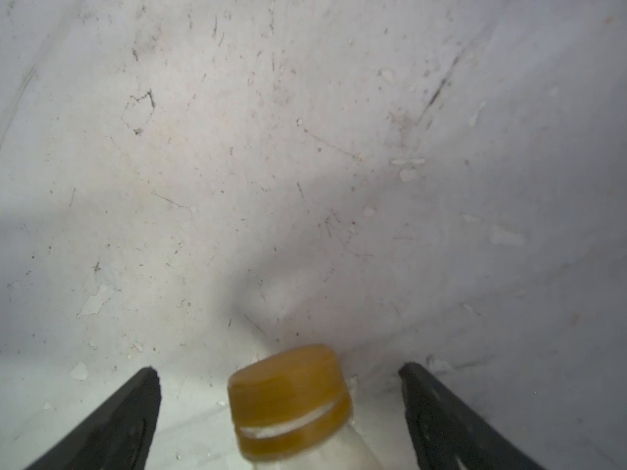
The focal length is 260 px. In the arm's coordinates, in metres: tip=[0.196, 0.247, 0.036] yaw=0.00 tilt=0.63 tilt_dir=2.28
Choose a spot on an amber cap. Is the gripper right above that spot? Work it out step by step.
Amber cap: at (291, 405)
Where the gripper would land: (275, 378)
Offset right in the picture ≈ 0.009 m
Offset up in the picture ≈ -0.004 m
Picture right, in the arm's axes = (cos(yaw), sin(yaw)) = (cos(0.00), sin(0.00)) = (1.000, 0.000)
Picture up, in the arm's axes = (-sin(yaw), cos(yaw)) = (0.000, 1.000)
Move = offset right * picture right + offset up * picture up = 0.009 * (1.000, 0.000) + (-0.004) * (0.000, 1.000) = (0.009, -0.004) m
Target = tip + move = (0.196, 0.247) + (0.009, -0.004) = (0.205, 0.243) m
Length of the move = sqrt(0.009^2 + (-0.004)^2) = 0.010 m
Lined up (within 0.02 m)? 0.010 < 0.02, so yes
